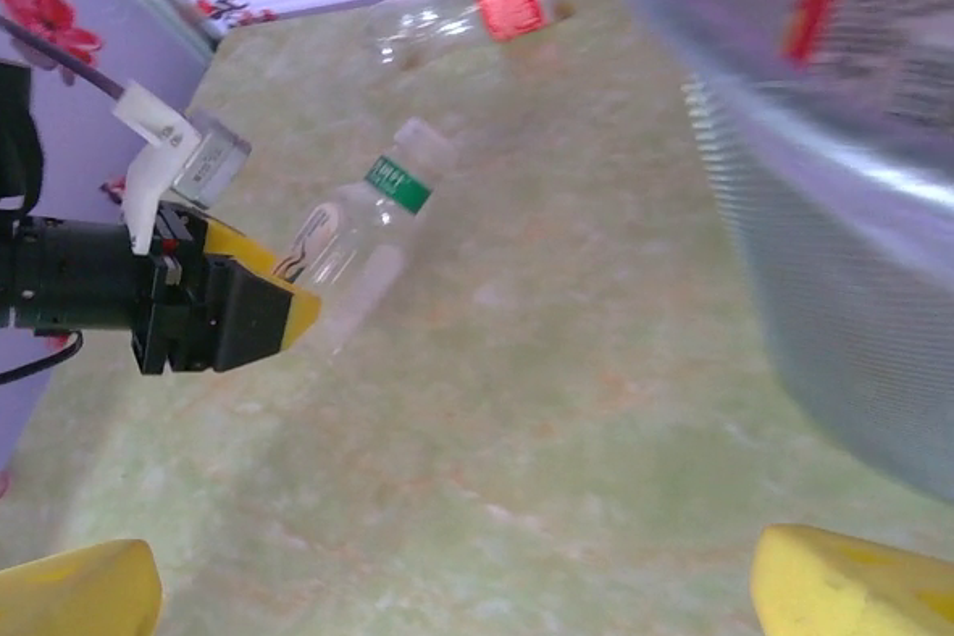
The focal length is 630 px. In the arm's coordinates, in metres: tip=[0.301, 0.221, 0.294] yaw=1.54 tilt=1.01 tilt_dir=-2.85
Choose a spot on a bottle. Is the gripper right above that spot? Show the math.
Bottle: at (352, 244)
Where the gripper would land: (712, 626)
Offset right in the picture ≈ -0.146 m
Offset up in the picture ≈ 0.209 m
Picture right, in the arm's axes = (cos(yaw), sin(yaw)) = (cos(1.54), sin(1.54)) = (0.031, 1.000)
Picture up, in the arm's axes = (-sin(yaw), cos(yaw)) = (-1.000, 0.031)
Move = offset right · picture right + offset up · picture up = -0.146 · (0.031, 1.000) + 0.209 · (-1.000, 0.031) = (-0.214, -0.140) m
New position = tip + move = (0.301, 0.221) + (-0.214, -0.140) = (0.087, 0.081) m
Length of the move = √((-0.214)² + (-0.140)²) = 0.256 m
Lined up (within 0.02 m)? 0.256 ≥ 0.02, so no
